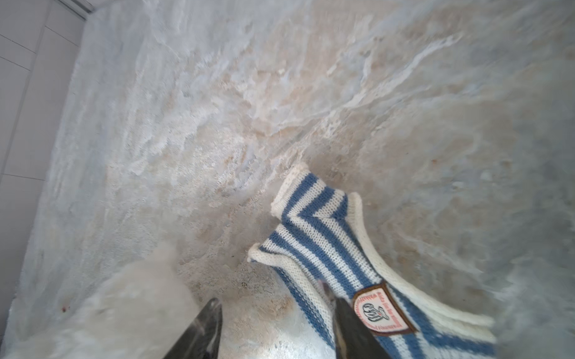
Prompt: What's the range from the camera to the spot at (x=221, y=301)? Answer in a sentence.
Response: I'd say 8.1 inches.

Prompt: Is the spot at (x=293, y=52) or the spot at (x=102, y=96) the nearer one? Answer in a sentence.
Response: It looks like the spot at (x=293, y=52) is nearer.

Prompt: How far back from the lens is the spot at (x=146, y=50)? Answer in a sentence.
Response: Its depth is about 13.3 inches.

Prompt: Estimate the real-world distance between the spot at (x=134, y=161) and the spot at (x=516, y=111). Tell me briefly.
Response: Best guess: 16.2 inches.

